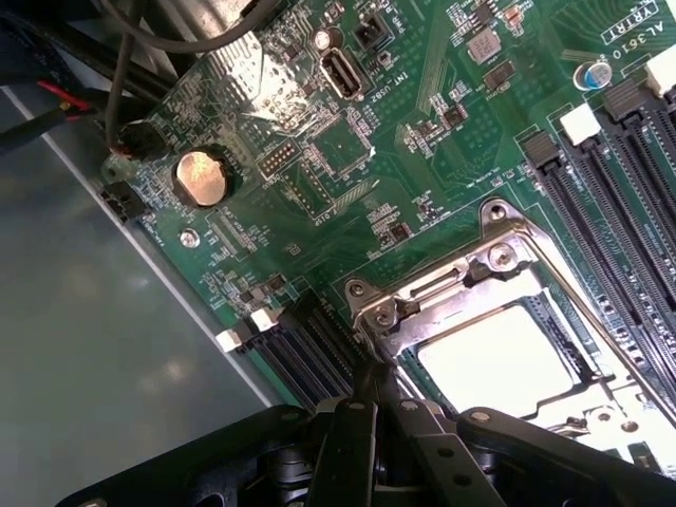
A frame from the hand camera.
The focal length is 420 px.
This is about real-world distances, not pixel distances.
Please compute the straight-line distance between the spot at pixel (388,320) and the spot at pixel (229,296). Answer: About 67 mm
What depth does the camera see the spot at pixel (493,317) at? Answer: About 137 mm
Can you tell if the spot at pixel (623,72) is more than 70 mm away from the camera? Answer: Yes
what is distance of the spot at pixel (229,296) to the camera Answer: About 173 mm
